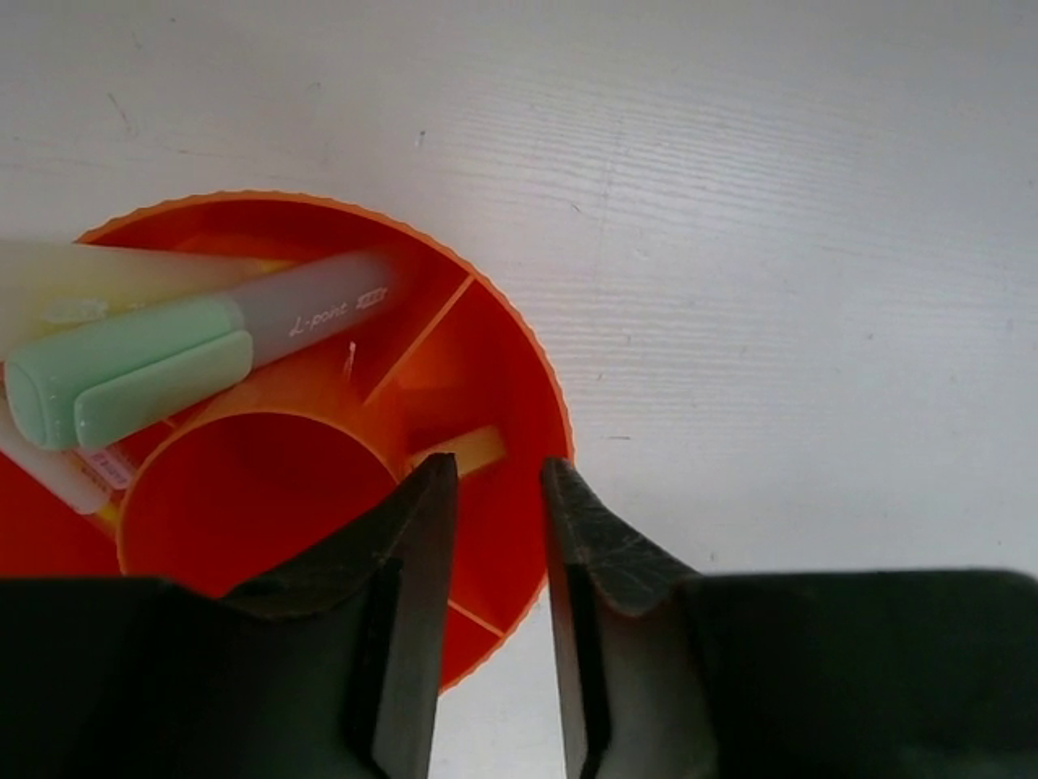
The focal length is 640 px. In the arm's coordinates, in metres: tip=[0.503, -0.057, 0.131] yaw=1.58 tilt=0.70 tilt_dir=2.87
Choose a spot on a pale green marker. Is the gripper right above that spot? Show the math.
Pale green marker: pixel (88, 385)
Where the gripper would land: (462, 403)
Error right in the picture ≈ -0.080 m
Error up in the picture ≈ 0.026 m
Picture right, in the arm's axes = (cos(yaw), sin(yaw)) = (cos(1.58), sin(1.58)) = (-0.009, 1.000)
Picture up, in the arm's axes = (-sin(yaw), cos(yaw)) = (-1.000, -0.009)
Move = error right × picture right + error up × picture up = -0.080 × (-0.009, 1.000) + 0.026 × (-1.000, -0.009) = (-0.025, -0.080) m
New position = tip + move = (0.503, -0.057) + (-0.025, -0.080) = (0.478, -0.137) m
Distance to move = √((-0.025)² + (-0.080)²) = 0.084 m
Lined up (within 0.02 m)? 0.084 ≥ 0.02, so no
